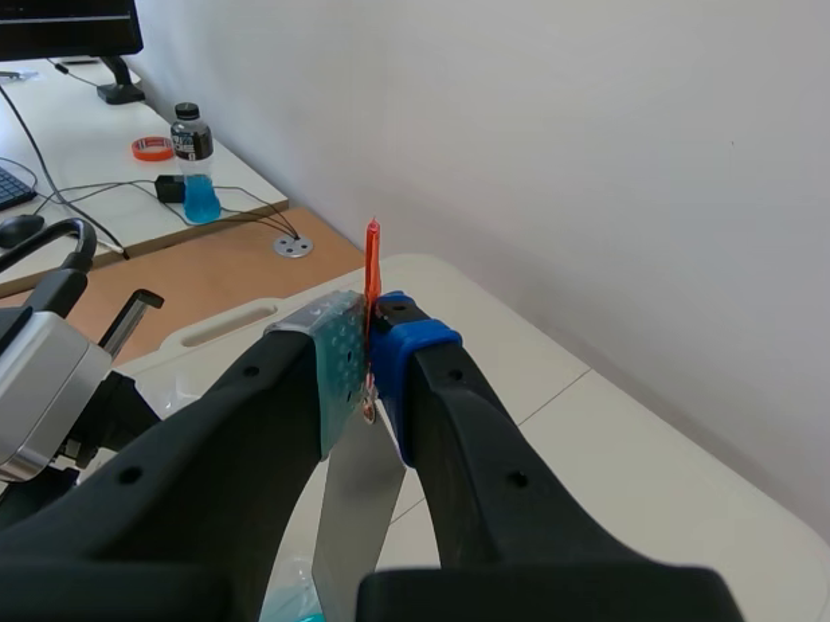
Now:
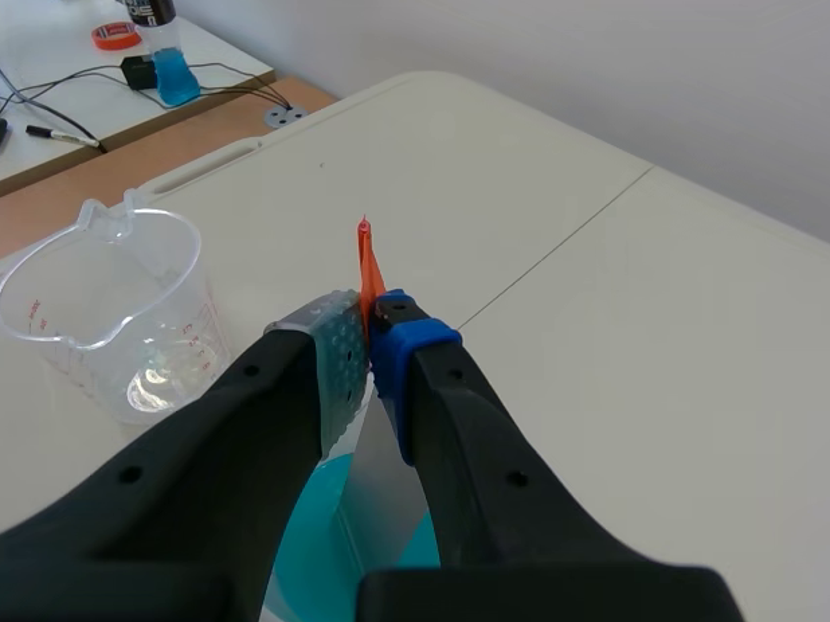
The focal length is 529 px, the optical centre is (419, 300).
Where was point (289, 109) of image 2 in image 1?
[297, 239]
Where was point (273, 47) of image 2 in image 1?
[290, 180]
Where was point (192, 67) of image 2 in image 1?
[217, 189]
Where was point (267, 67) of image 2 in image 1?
[282, 197]
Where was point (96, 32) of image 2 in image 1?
[135, 144]
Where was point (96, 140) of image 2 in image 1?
[121, 247]
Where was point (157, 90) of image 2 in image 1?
[183, 207]
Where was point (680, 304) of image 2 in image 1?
[594, 500]
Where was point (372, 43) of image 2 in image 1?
[377, 200]
